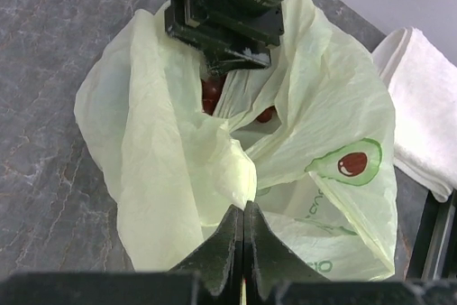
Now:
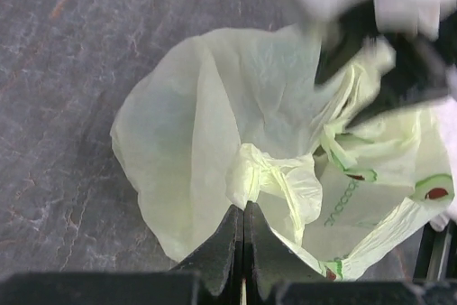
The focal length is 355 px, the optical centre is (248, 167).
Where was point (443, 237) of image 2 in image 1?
[446, 209]
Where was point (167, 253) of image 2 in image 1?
hidden
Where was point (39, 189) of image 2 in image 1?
[33, 146]
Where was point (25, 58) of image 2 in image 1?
[21, 20]
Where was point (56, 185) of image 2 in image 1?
[50, 142]
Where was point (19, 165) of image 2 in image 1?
[14, 122]
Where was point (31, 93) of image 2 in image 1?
[27, 54]
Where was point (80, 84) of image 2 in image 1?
[76, 46]
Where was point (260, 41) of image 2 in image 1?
hidden
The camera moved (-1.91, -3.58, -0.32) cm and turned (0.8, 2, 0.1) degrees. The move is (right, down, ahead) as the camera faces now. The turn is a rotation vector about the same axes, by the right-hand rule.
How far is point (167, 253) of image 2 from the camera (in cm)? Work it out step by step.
Same point in image 1: hidden, so can't triangulate
Estimated depth ≈ 33.9 cm
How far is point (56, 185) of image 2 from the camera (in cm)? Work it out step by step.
Same point in image 1: (50, 142)
Lens distortion: small
Without the rotation = (50, 142) rotated by (-0.8, -2, -0.1) degrees = (34, 147)
Disparity in y = 147 − 185 = -38 px
Pixels from centre = 147 − 167 = -20 px
Depth = (focal length × move down − pixels from centre × move ahead) / disparity = (355 × (-3.58) − (-20) × (-0.32)) / (-38) = (-1270.9 − 6.4) / (-38) = -1277.3 / (-38) = 33.6 cm
